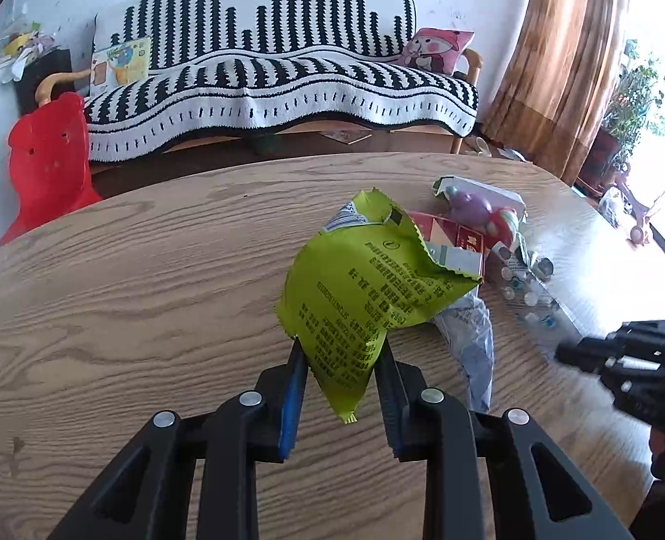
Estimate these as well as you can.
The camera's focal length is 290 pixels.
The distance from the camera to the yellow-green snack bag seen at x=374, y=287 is 4 in.
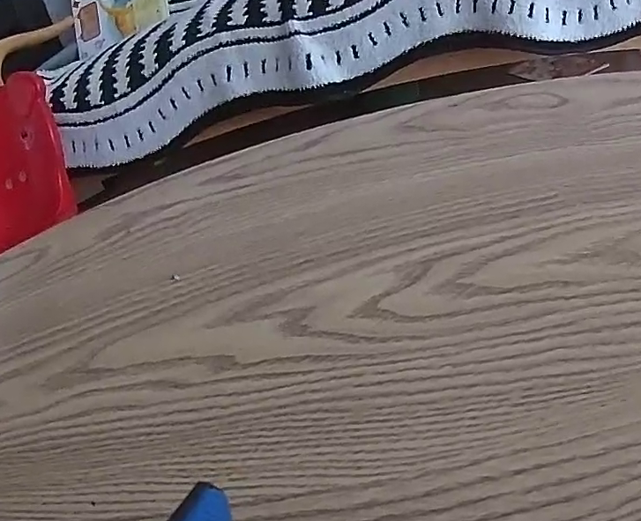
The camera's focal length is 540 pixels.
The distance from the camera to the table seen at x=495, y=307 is 8 in.
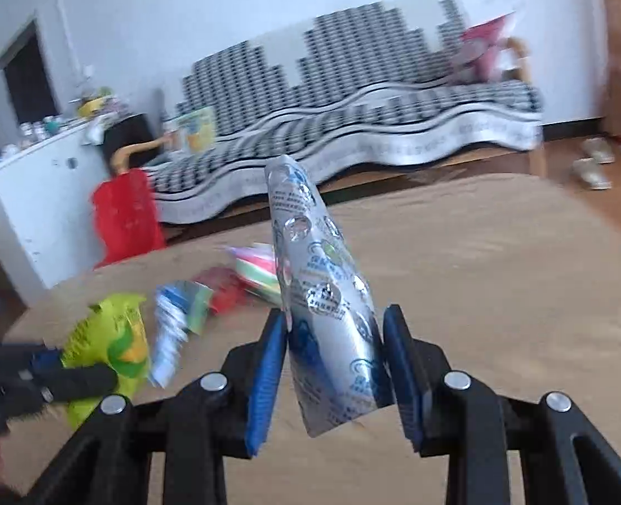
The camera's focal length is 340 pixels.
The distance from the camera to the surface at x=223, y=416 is 3 in.
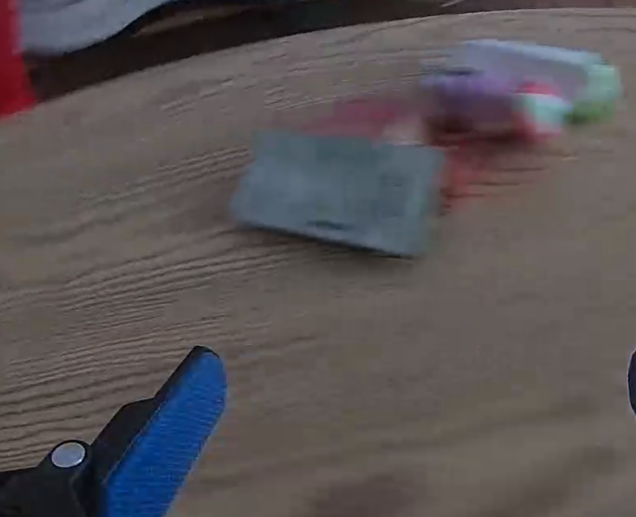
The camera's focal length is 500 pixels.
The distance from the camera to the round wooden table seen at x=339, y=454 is 8 in.
